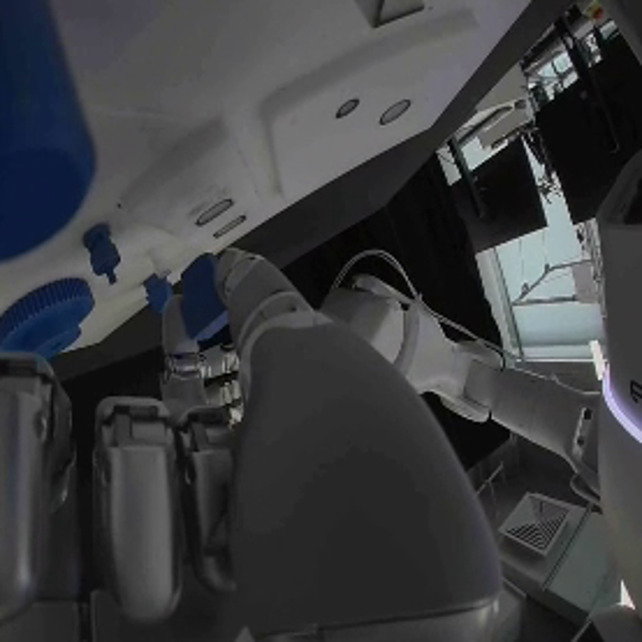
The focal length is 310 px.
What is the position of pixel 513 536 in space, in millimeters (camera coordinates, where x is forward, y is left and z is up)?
(2391, -1868, -1484)

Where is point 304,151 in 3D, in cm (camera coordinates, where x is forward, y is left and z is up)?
(17.4, 0.7, 7.8)

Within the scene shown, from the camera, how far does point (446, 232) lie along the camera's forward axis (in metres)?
1.447

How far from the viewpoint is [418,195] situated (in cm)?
142.6

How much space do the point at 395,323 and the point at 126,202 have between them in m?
0.323

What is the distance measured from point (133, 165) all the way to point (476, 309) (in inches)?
61.53

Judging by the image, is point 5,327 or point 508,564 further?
point 508,564

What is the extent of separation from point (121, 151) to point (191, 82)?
3.1 cm

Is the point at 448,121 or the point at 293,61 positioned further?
the point at 448,121

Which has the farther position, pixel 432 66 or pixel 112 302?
pixel 112 302

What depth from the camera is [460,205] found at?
1537 mm

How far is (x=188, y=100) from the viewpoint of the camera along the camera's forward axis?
0.283ft

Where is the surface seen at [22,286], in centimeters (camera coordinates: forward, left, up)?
(10.2, 13.7, 1.8)

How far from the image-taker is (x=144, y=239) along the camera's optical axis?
0.157 m

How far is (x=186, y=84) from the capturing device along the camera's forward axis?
0.078 metres

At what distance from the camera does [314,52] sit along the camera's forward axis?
0.331ft

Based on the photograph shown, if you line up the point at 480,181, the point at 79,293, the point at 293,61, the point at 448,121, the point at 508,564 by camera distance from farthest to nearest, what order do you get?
the point at 508,564 > the point at 480,181 > the point at 448,121 > the point at 79,293 > the point at 293,61

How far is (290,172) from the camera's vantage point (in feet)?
0.631

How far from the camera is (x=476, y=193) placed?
1.431 m

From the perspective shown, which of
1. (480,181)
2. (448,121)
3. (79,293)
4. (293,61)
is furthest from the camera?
(480,181)

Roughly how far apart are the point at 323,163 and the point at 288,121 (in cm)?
8.4

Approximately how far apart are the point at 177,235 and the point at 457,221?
1.545m

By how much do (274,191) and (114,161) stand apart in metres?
0.129
